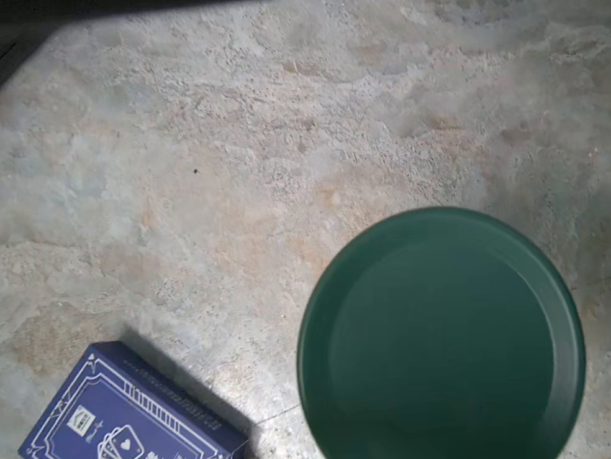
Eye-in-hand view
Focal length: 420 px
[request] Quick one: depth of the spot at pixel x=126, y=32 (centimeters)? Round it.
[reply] About 28 cm from the camera.
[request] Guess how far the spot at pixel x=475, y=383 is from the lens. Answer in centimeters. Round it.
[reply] I'd say 12 cm.
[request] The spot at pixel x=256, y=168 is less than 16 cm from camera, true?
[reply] nope
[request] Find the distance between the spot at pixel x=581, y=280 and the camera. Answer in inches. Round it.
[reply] Approximately 8 in.
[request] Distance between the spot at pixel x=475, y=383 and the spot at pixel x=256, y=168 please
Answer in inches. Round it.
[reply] My estimate is 7 in.
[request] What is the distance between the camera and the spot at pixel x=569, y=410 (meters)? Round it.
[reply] Roughly 0.11 m.
